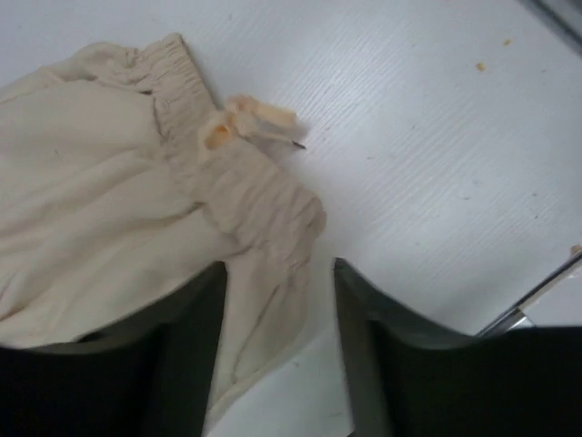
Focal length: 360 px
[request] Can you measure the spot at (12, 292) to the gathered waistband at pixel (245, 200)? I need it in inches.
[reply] 9.4 inches
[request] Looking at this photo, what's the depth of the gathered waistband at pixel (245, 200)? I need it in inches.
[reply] 11.1 inches
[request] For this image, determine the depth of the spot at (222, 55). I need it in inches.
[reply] 11.6 inches
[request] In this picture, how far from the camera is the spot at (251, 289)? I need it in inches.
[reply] 11.0 inches
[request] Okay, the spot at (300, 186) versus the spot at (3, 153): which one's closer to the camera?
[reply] the spot at (300, 186)
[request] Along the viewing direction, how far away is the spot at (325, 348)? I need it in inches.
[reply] 11.8 inches
